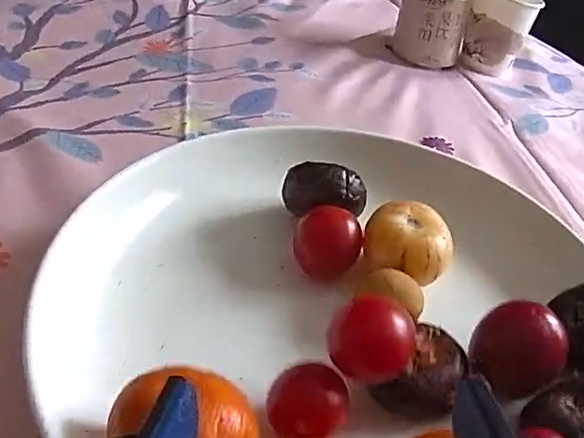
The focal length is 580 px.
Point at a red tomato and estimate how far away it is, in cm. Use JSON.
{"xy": [309, 398], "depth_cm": 17.9}
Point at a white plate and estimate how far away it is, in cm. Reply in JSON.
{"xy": [173, 267], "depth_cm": 24.9}
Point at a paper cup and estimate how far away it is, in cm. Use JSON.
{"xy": [501, 13], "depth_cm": 49.0}
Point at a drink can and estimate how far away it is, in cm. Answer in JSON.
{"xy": [433, 8], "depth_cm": 48.4}
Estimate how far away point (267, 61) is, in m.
0.467
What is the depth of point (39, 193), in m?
0.287
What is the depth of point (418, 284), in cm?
24.3
